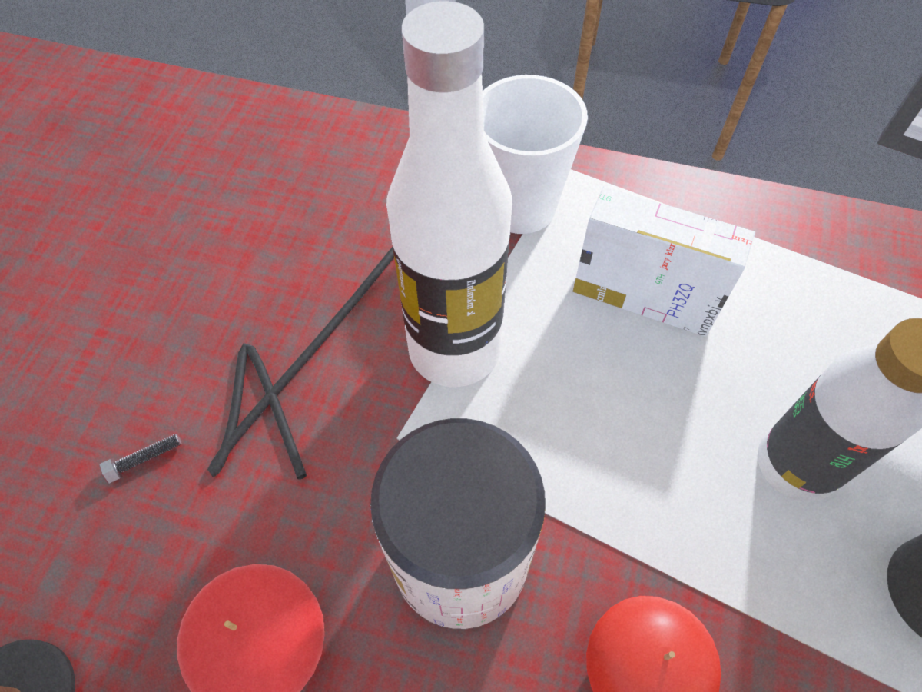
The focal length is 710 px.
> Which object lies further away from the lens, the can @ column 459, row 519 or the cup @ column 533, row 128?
The cup is further away.
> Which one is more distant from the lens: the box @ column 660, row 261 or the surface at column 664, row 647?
That's the box @ column 660, row 261.
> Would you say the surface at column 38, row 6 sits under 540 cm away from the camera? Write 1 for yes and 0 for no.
1
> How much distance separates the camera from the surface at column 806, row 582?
Roughly 38.0 cm from the viewpoint.
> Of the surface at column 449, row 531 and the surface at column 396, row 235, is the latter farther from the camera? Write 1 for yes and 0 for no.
1
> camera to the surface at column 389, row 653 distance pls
Estimated at 36.6 cm.
